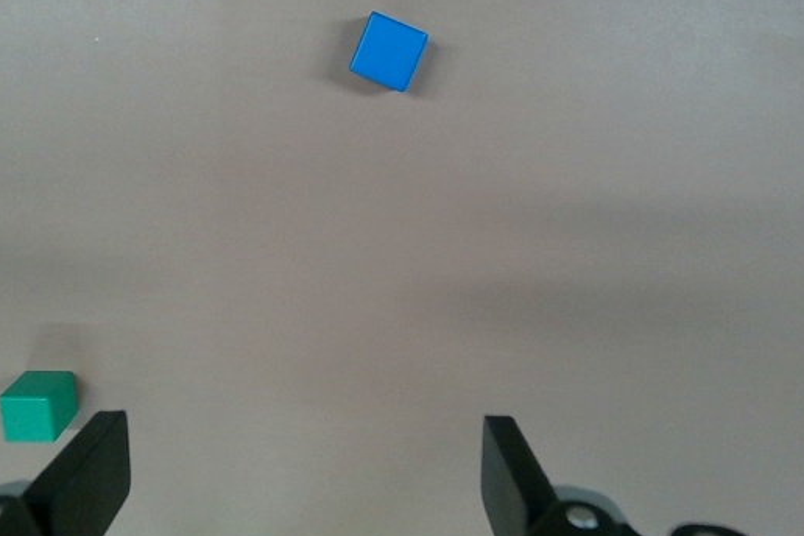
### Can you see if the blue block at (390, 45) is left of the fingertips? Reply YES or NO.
NO.

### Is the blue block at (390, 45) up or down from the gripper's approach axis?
Up.

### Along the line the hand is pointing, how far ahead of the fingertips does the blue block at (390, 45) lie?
339 millimeters.

